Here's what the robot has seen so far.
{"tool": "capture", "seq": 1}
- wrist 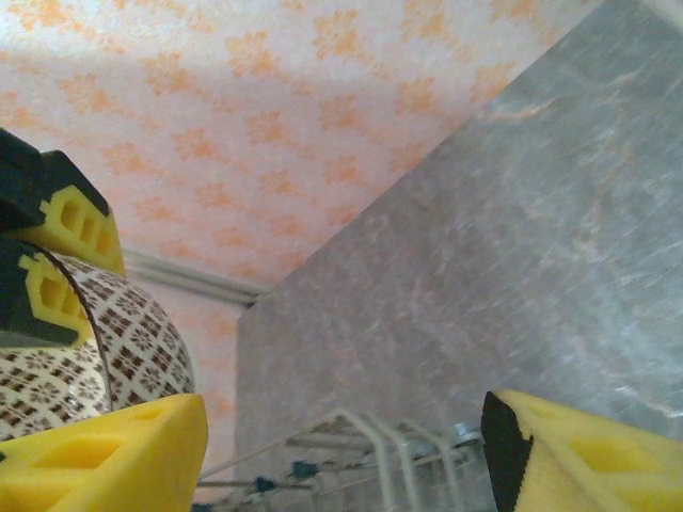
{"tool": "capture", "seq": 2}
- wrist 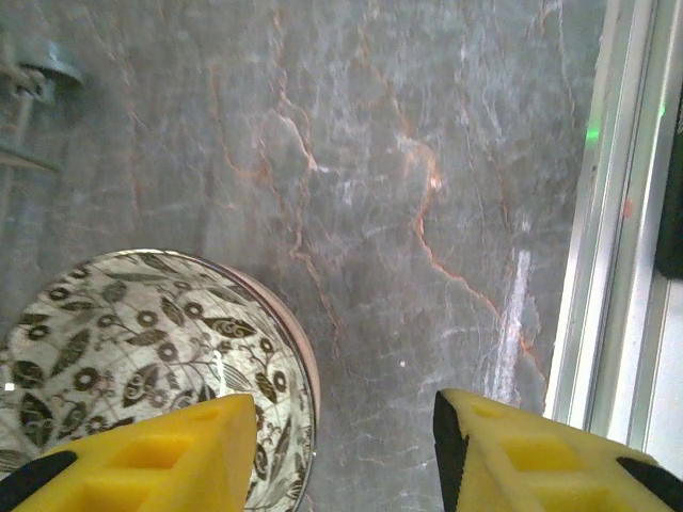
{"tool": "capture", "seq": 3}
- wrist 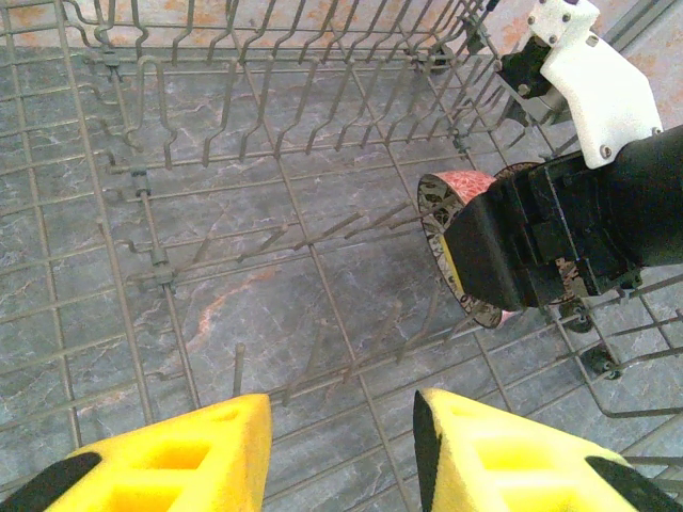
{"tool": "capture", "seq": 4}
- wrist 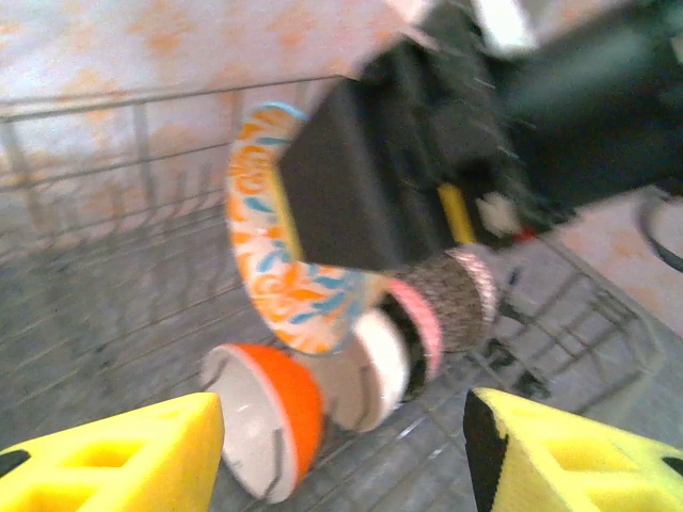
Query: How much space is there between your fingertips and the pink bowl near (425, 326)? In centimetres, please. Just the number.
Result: 24.5
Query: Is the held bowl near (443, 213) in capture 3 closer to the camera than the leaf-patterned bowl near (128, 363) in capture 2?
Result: nope
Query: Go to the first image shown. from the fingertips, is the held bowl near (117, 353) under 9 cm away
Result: yep
